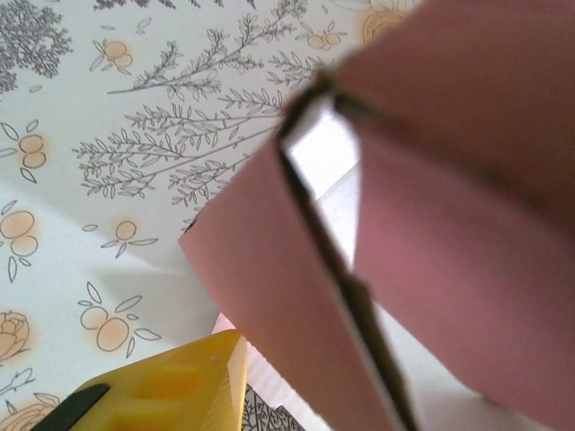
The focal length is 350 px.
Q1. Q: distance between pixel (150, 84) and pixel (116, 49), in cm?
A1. 2.7

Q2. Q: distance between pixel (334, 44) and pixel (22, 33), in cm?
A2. 15.9

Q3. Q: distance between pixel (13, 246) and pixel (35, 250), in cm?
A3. 0.9

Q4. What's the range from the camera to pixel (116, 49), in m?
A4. 0.175

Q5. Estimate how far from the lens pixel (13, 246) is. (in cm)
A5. 14.1

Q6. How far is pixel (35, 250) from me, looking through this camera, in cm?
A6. 14.2

